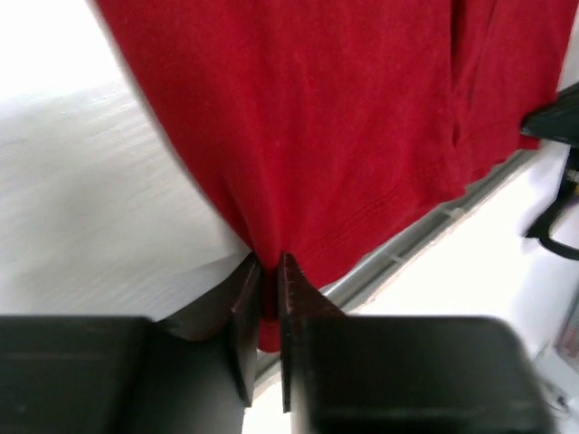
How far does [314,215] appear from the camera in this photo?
0.151 m

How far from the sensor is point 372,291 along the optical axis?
0.212 m

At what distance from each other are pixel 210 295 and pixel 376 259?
5.86 inches

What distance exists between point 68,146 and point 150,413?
3.05 inches

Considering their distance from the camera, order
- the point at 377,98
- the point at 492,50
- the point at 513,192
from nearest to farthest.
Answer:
1. the point at 377,98
2. the point at 492,50
3. the point at 513,192

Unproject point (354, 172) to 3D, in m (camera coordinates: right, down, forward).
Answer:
(0.032, -0.022, 0.159)

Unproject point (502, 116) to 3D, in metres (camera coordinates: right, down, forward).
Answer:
(0.136, -0.065, 0.218)

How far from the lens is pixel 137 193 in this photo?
0.355 feet

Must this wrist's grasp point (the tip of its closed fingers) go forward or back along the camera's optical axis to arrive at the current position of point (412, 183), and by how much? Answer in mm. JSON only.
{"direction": "forward", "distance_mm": 38}

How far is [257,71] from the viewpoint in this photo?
11.3 cm

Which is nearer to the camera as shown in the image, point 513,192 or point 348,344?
point 348,344

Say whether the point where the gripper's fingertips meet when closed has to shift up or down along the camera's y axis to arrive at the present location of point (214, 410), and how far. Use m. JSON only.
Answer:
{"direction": "down", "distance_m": 0.020}

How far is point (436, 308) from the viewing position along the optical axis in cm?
28.1

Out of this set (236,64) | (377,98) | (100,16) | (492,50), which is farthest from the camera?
(492,50)

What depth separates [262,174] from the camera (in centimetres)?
12.5

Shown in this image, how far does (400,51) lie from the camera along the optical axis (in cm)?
14.8

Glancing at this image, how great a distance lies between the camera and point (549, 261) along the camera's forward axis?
0.441 m

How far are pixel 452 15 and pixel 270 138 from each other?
11.0 cm

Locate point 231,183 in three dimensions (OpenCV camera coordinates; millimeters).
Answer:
(-18, -13, 122)

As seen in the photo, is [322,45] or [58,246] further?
[322,45]

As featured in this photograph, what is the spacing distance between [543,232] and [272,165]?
0.324m

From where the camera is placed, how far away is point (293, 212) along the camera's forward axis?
0.470 ft

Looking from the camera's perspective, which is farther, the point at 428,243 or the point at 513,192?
the point at 513,192

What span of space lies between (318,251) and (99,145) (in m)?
0.100

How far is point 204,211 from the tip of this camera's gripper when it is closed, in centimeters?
3.9

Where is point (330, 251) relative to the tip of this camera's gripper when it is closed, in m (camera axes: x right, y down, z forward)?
(0.028, -0.002, 0.017)

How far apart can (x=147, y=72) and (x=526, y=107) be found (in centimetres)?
23.6
